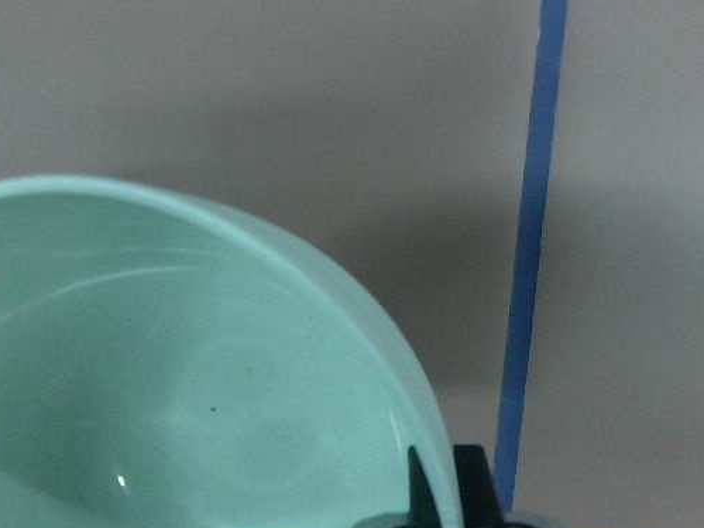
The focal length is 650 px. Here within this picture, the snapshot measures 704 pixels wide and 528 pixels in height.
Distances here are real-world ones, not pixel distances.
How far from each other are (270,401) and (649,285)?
15.7cm

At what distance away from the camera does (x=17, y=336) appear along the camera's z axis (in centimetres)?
19.5

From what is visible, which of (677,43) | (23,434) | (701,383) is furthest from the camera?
(701,383)

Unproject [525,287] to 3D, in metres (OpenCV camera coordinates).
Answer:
(0.070, 0.009, 0.261)

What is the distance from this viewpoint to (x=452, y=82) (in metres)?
0.249

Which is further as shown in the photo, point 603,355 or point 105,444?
point 603,355

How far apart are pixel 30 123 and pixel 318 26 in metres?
0.120

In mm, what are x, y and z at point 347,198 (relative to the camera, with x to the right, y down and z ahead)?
(-2, -26, 261)

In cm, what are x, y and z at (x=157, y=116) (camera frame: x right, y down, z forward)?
(-7.6, -5.8, 26.1)

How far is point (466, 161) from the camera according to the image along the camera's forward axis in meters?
0.254

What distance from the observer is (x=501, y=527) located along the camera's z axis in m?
0.117

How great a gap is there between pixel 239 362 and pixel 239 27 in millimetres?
130

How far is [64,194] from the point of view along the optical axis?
0.602 ft

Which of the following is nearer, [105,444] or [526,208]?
[105,444]

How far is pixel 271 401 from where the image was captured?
202mm

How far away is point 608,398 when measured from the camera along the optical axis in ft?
0.870

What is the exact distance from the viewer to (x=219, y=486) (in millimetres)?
206

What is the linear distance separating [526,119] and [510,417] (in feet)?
0.399

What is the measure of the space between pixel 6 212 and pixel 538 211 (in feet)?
0.598

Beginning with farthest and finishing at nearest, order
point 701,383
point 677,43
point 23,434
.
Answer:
1. point 701,383
2. point 677,43
3. point 23,434

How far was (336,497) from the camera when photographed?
0.195 m

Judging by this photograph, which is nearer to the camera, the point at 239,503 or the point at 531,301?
the point at 239,503
